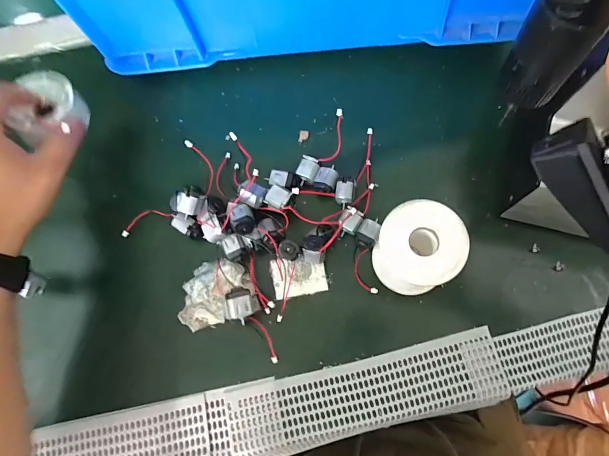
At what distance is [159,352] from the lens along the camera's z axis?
1.546ft

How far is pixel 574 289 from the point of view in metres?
0.299

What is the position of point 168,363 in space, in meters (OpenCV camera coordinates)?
(-0.171, 0.174, 0.481)

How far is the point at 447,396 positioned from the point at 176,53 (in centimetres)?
38.4

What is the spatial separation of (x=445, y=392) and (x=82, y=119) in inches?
14.62

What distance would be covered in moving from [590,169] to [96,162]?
384 mm

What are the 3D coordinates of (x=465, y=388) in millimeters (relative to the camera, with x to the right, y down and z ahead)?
(131, 129, 283)

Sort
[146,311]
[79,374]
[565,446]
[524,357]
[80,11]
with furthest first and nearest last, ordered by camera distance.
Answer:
[565,446], [146,311], [79,374], [80,11], [524,357]

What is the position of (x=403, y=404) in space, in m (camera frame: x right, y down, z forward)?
(0.081, 0.143, 0.287)

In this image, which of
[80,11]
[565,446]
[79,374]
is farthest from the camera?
[565,446]

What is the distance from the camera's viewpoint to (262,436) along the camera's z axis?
0.954 feet

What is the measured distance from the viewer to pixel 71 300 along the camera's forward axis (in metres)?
0.342

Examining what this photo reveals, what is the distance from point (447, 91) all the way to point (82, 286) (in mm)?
392

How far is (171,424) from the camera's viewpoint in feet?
0.987

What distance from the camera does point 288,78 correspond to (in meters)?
0.381

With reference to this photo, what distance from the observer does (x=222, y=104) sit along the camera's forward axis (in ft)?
1.255

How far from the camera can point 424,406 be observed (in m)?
0.284

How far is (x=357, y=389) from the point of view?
0.295m

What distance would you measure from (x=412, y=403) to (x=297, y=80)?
319mm

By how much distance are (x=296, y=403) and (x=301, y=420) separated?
0.044ft

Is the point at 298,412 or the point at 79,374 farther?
the point at 79,374

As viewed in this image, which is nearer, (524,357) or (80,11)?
(524,357)

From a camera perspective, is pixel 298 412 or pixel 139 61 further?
pixel 139 61
